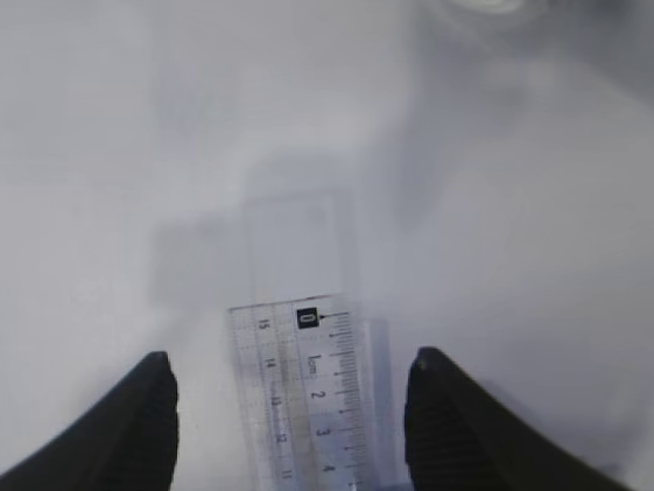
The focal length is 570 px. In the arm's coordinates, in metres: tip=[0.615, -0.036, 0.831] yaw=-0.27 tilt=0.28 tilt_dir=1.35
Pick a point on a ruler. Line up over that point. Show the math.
Ruler: pixel (295, 346)
Where the gripper would land: (287, 335)
Offset right in the picture ≈ 0.003 m
Offset up in the picture ≈ -0.002 m
Picture right, in the arm's axes = (cos(yaw), sin(yaw)) = (cos(-0.27), sin(-0.27)) = (0.964, -0.267)
Picture up, in the arm's axes = (-sin(yaw), cos(yaw)) = (0.267, 0.964)
Move = offset right · picture right + offset up · picture up = 0.003 · (0.964, -0.267) + (-0.002) · (0.267, 0.964) = (0.002, -0.003) m
Goal = tip + move = (0.615, -0.036) + (0.002, -0.003) = (0.617, -0.039) m
Length of the move = √(0.002² + (-0.003)²) = 0.004 m
Lined up before the move (within 0.02 m)? 0.004 < 0.02, so yes
